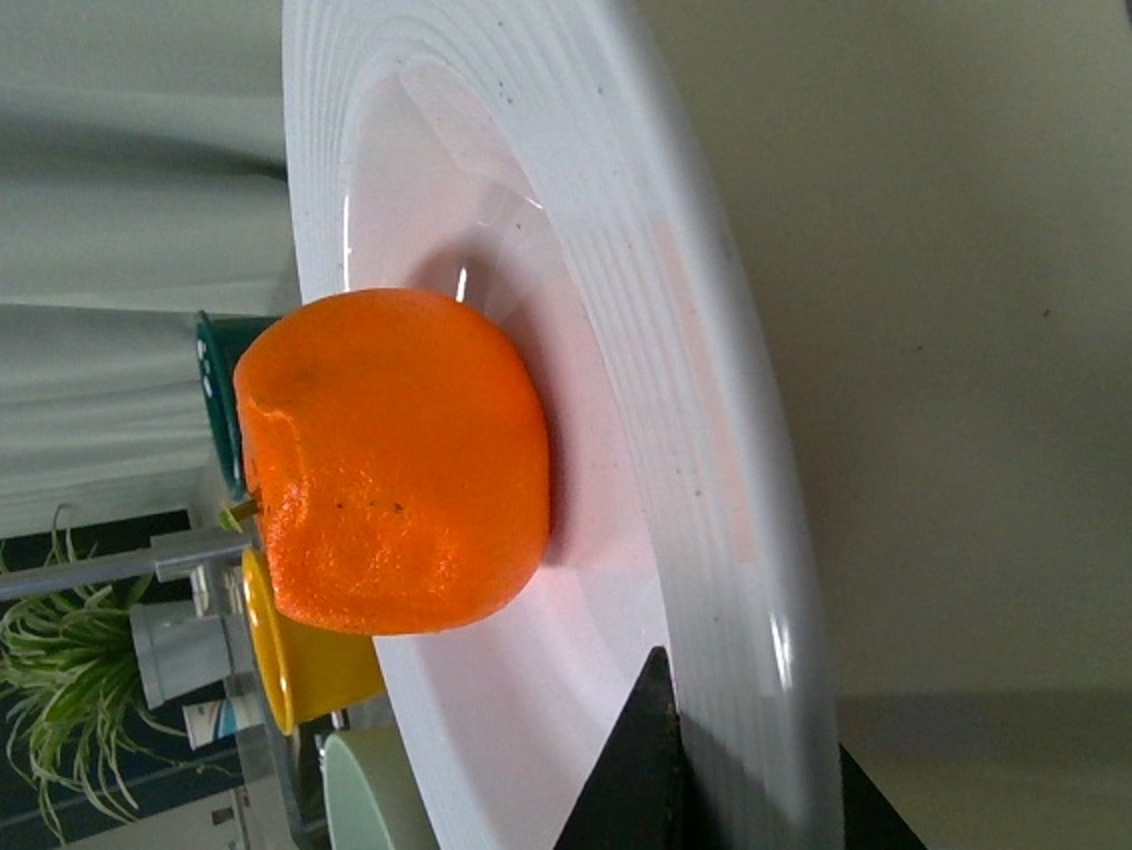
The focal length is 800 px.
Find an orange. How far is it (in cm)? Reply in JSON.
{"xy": [391, 491], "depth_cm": 13.5}
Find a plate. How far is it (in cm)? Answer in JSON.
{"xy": [641, 321], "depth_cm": 6.8}
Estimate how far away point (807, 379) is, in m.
0.12
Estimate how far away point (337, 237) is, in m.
0.20
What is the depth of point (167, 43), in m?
0.26
